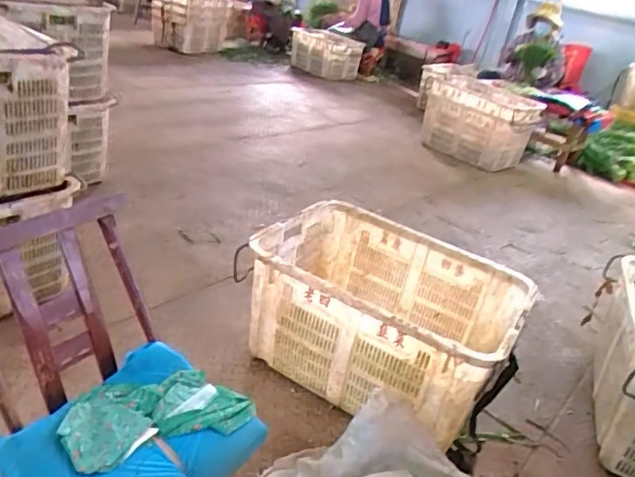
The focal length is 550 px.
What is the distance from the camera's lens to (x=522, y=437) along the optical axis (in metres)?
1.389

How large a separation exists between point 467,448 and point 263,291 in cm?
62.7

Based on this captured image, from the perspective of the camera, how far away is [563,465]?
1324 mm

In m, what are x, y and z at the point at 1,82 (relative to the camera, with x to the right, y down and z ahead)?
(-0.659, -0.325, 1.142)

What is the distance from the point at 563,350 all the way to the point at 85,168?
1971 mm

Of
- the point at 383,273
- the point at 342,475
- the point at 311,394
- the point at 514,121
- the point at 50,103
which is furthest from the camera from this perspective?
the point at 514,121

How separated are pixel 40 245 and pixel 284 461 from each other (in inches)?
33.27

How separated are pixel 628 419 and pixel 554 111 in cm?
184.8

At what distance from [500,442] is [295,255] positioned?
73.3 cm

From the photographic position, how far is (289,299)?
134.8cm

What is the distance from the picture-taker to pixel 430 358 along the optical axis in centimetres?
115.6

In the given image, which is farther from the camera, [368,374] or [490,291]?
[490,291]

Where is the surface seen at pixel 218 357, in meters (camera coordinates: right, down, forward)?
(-0.271, 0.325, 1.502)

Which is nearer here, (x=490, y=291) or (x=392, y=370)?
(x=392, y=370)

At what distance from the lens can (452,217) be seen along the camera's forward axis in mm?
2737

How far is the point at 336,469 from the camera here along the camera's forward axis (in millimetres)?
1138

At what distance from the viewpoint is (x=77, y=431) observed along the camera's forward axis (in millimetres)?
826

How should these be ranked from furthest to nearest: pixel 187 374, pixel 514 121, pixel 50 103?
1. pixel 514 121
2. pixel 50 103
3. pixel 187 374

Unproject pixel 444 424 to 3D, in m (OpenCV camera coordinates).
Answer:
(0.278, 0.406, 1.200)

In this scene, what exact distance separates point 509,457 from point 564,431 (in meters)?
0.194

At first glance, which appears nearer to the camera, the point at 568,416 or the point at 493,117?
the point at 568,416

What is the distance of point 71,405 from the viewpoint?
0.859m

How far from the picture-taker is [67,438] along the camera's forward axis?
80.9 centimetres
